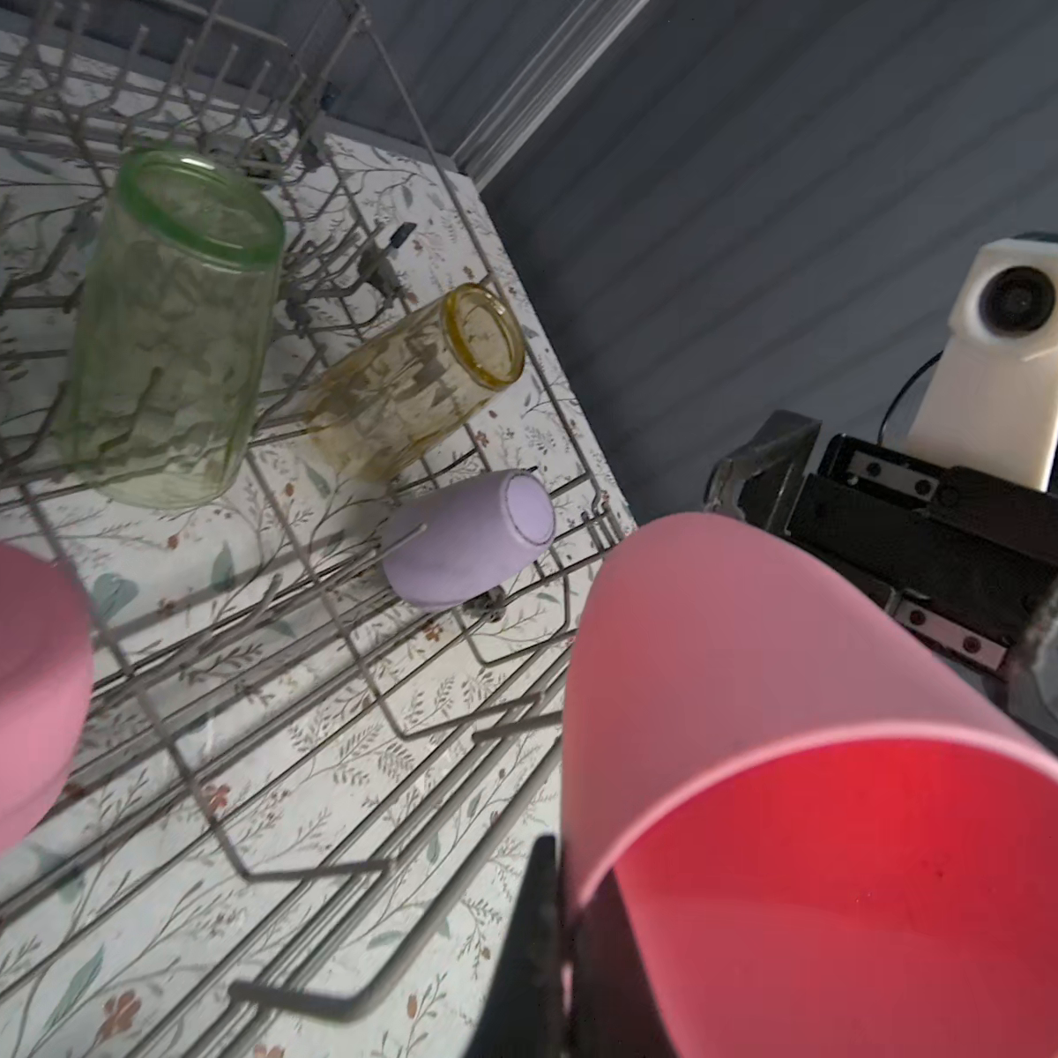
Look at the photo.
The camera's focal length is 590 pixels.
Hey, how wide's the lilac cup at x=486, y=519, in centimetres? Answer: 6.6 centimetres
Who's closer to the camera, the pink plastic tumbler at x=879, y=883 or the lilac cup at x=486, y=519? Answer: the pink plastic tumbler
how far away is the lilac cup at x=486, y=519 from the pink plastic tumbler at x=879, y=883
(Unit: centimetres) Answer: 27.7 centimetres
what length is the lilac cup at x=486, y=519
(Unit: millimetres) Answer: 119 millimetres
